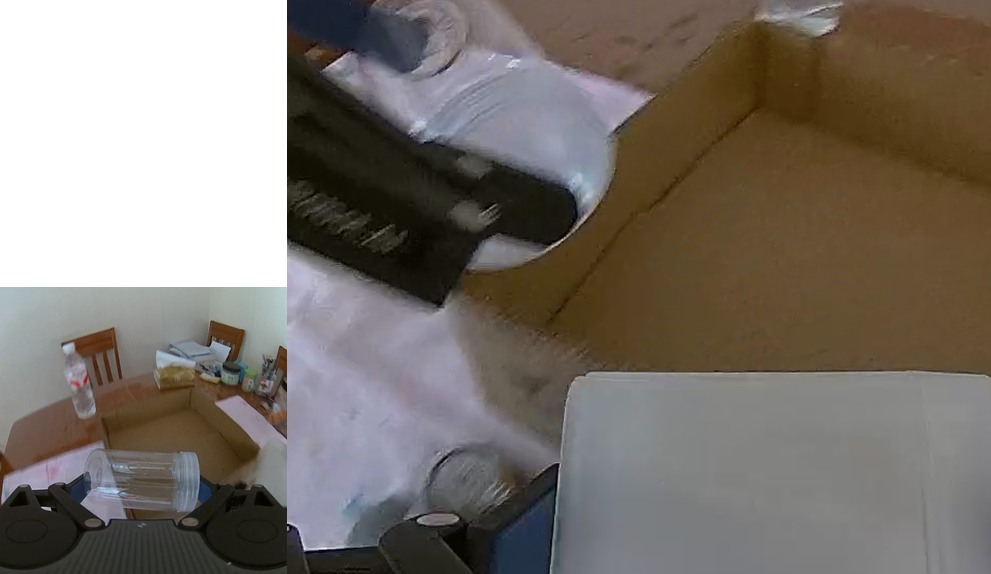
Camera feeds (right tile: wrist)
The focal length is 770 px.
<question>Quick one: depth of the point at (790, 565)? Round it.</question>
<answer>approximately 0.11 meters</answer>
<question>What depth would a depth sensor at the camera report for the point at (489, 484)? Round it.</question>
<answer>approximately 0.31 meters</answer>
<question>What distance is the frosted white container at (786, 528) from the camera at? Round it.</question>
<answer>approximately 0.11 meters</answer>
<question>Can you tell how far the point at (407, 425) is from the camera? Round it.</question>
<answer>approximately 0.34 meters</answer>
